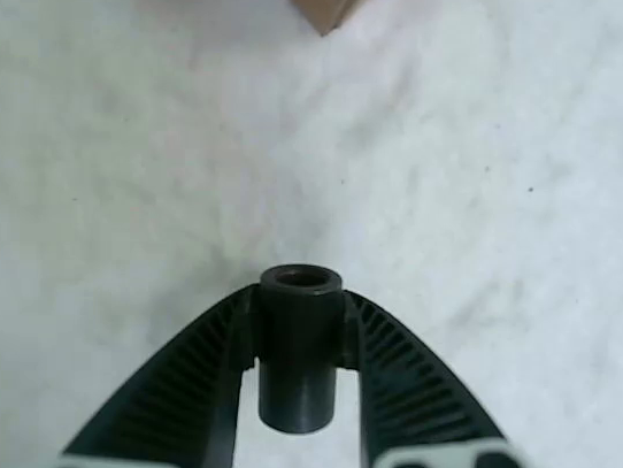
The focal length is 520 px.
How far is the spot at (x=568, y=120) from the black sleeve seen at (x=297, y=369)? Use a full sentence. As the crow flies, the spot at (x=568, y=120) to the black sleeve seen at (x=297, y=369) is 10 centimetres.
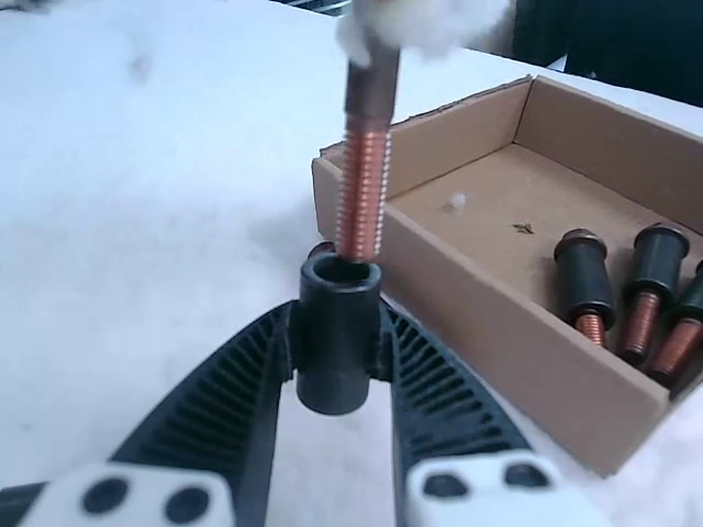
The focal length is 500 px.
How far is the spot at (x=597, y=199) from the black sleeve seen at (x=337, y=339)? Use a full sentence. As the crow flies, the spot at (x=597, y=199) to the black sleeve seen at (x=337, y=339) is 21 centimetres.
